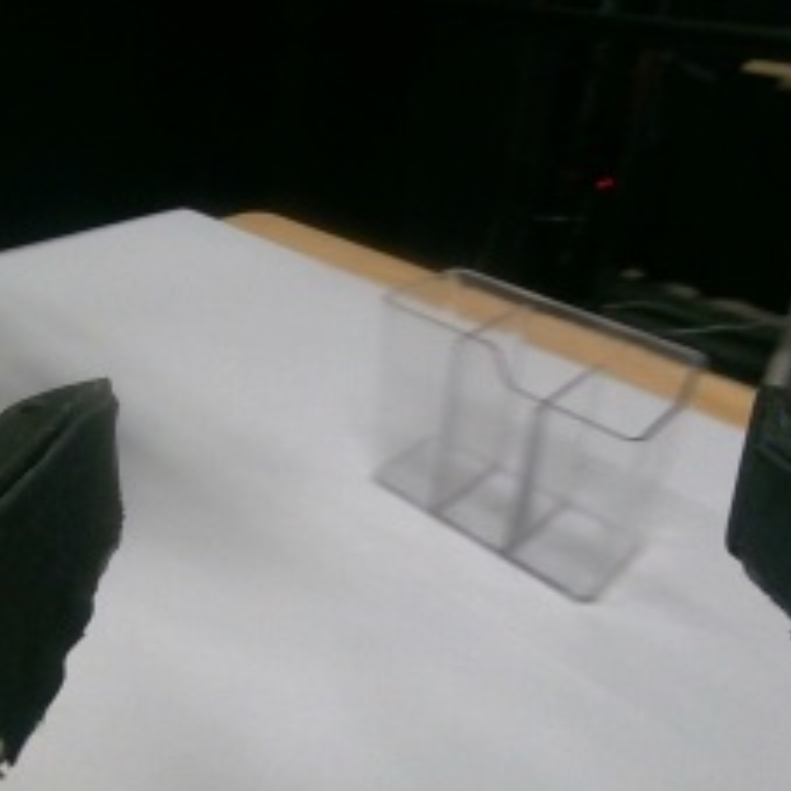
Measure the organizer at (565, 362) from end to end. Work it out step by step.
Actual size ≈ 12.6 cm
Edge pixels: (384, 384), (658, 482)
Apparent size = √((658 − 384)² + (482 − 384)²) = 291 px
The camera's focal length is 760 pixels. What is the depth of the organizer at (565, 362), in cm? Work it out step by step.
Distance from the camera = focal length × actual size / apparent size = 760 × 12.6 / 291 = 32.9 cm
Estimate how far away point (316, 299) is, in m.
0.587
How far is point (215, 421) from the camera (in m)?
0.434
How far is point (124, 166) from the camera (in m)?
1.330
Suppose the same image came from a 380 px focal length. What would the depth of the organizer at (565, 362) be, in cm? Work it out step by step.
Distance from the camera = focal length × actual size / apparent size = 380 × 12.6 / 291 = 16.5 cm
